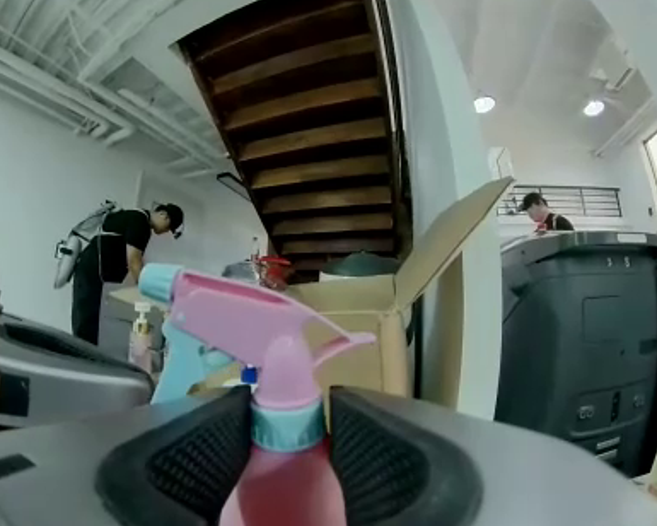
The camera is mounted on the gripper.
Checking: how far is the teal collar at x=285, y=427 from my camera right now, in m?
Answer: 0.088
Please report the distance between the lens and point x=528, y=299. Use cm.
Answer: 65.7
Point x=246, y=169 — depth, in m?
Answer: 1.923
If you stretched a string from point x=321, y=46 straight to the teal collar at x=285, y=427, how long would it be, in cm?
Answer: 177.6
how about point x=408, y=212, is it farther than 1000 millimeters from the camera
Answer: Yes.
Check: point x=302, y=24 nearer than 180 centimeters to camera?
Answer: Yes.
